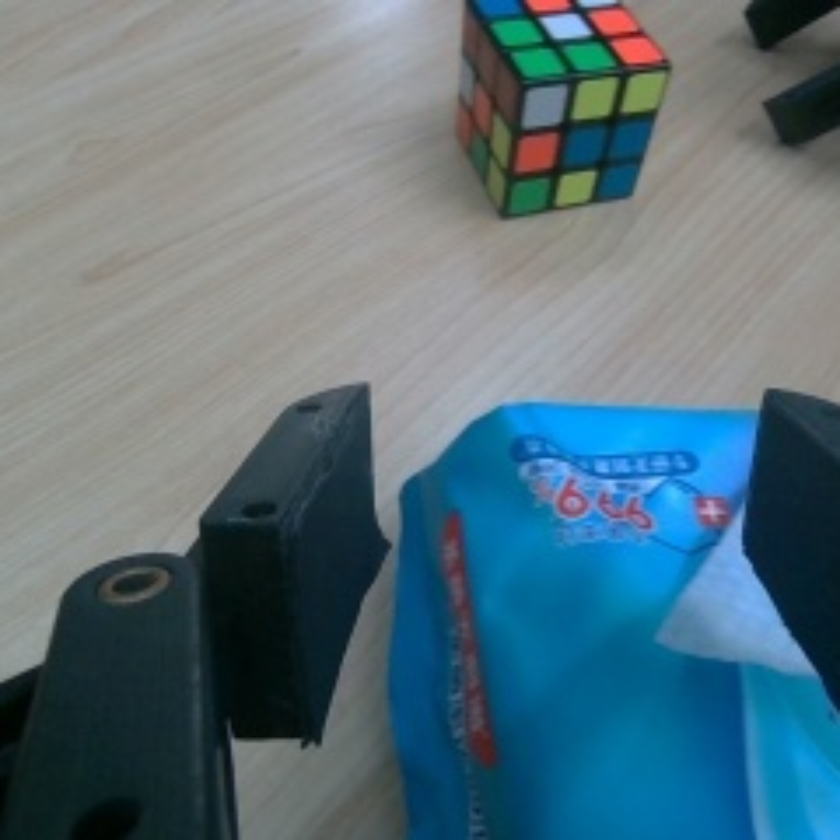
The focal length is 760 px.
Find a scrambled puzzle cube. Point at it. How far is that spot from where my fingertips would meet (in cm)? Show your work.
Where the fingertips would meet: pixel (562, 464), depth ≈ 11.2 cm
Scrambled puzzle cube: pixel (561, 85), depth ≈ 24.5 cm
Forward = object depth − fingertip depth = 24.5 − 11.2 = 13.3 cm
Right of the fingertips ≈ 1.3 cm
Down from the fingertips ≈ -11.5 cm
Distance = √(forward² + right² + down²) = √(13.3² + 1.3² + (-11.5)²) = 17.6 cm
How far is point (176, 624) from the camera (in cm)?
6.4
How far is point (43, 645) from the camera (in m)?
0.186
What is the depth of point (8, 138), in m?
0.286
